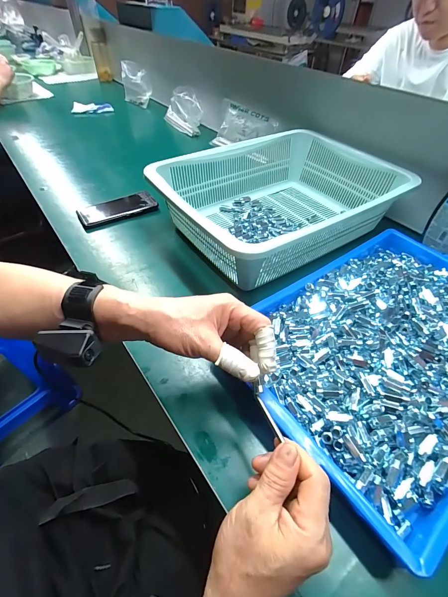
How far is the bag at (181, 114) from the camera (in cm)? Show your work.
Opposite edges: (187, 86), (187, 135)
Real size ≈ 16.9 cm
Apparent size = 135 − 86 = 49 px
Focal length ≈ 290 px
Depth = focal length × real size / apparent size = 290 × 16.9 / 49 = 100.0 cm
